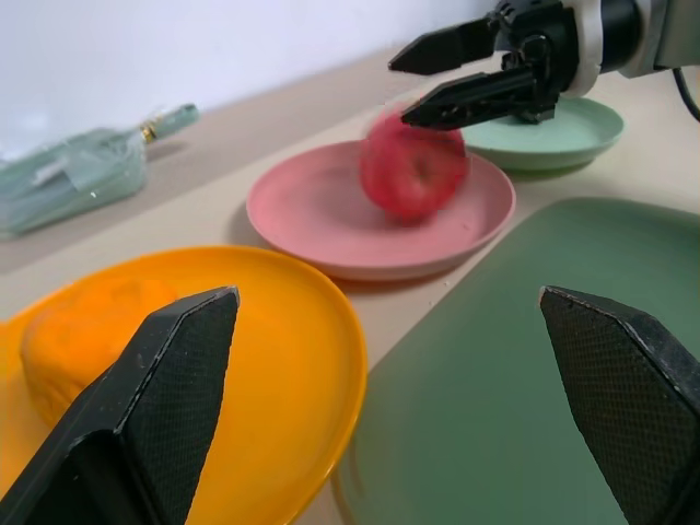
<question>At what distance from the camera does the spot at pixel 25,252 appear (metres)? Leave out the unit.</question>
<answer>0.344</answer>
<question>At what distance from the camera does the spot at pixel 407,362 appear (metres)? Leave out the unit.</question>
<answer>0.232</answer>
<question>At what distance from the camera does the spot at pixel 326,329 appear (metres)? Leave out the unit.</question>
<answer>0.236</answer>
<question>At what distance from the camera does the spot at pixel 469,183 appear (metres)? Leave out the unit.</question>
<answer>0.348</answer>
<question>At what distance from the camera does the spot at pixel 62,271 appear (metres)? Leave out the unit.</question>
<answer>0.320</answer>
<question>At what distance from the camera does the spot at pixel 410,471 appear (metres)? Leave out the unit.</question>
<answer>0.182</answer>
